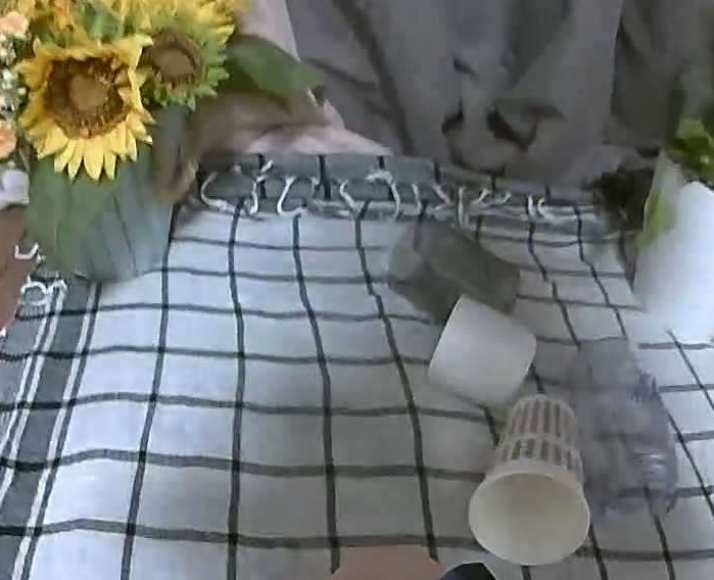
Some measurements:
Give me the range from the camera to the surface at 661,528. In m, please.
The surface at 661,528 appears at a camera distance of 0.390m.

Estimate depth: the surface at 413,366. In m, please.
The distance from the camera to the surface at 413,366 is 0.485m.

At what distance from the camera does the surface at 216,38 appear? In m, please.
The distance from the camera to the surface at 216,38 is 0.426m.

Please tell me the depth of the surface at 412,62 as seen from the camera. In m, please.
From where the picture was taken, the surface at 412,62 is about 0.583m away.

